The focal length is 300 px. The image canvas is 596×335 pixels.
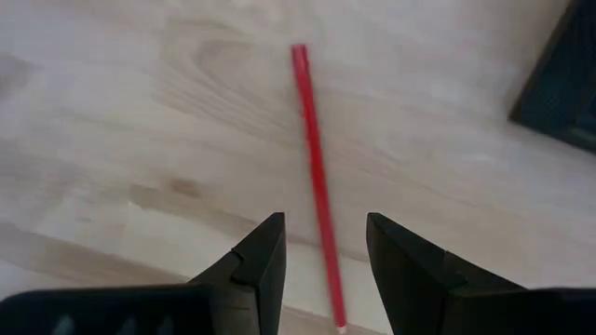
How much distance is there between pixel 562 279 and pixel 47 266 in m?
0.32

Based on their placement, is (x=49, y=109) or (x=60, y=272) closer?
(x=49, y=109)

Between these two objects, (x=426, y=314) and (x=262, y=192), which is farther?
(x=262, y=192)

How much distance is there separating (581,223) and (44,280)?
32.5 cm

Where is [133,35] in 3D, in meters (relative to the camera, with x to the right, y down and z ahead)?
(-0.083, -0.067, 0.148)

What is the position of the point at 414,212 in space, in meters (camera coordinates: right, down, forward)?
(0.066, 0.024, 0.173)

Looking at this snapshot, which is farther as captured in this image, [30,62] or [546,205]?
[546,205]

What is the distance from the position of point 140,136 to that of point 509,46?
0.648 ft

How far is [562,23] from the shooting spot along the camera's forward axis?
0.480ft

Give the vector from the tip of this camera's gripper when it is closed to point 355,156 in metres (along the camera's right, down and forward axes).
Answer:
(0.020, -0.026, 0.055)

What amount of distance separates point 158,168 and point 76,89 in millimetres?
57

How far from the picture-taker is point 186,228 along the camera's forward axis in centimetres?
17.5

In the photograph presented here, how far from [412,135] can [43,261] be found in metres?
0.23

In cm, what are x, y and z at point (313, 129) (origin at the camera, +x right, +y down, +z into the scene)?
(0.7, -2.2, 16.0)

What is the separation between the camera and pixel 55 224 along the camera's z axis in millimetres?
174

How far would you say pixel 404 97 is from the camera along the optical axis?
157mm

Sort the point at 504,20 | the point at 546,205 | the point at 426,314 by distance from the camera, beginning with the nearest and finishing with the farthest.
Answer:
the point at 426,314, the point at 504,20, the point at 546,205

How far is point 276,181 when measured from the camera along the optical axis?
0.17 m

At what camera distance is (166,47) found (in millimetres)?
150

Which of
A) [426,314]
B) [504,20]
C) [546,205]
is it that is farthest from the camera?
[546,205]

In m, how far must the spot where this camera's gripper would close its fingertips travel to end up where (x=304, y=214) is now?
0.06

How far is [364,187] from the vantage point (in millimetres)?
169

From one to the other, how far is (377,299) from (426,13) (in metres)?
0.16

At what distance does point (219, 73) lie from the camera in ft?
0.50

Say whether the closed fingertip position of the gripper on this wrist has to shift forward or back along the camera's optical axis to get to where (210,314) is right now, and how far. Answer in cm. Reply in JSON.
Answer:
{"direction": "back", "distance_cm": 7.3}

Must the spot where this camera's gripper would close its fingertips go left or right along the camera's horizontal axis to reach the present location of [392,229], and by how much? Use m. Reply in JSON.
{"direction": "right", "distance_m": 0.017}

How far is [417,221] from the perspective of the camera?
0.17 meters
